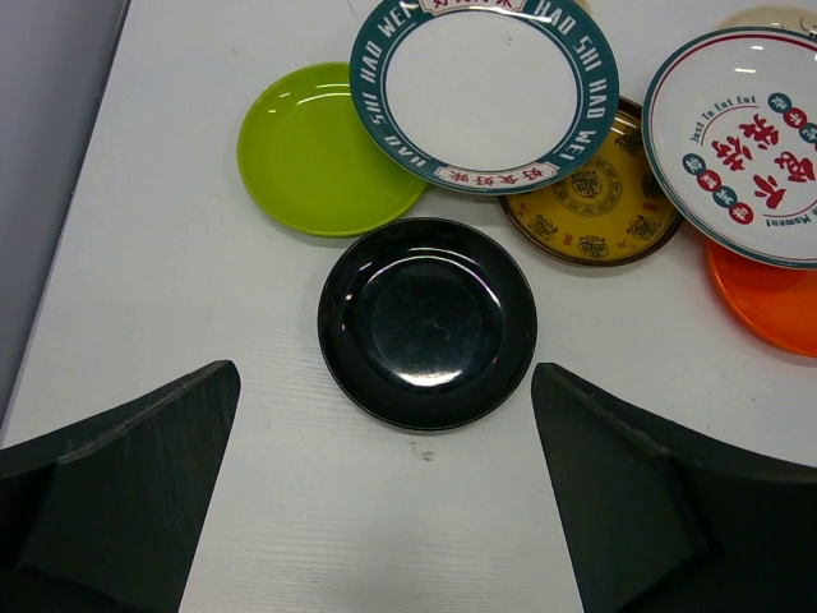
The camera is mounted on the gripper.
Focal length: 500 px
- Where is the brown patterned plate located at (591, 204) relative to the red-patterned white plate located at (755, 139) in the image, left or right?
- Left.
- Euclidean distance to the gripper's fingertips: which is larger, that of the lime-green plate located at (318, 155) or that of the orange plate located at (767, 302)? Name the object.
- The orange plate.
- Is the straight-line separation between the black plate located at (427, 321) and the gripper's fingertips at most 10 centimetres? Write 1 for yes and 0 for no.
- 0
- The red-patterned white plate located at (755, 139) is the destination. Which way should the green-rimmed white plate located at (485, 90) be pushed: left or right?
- Right.
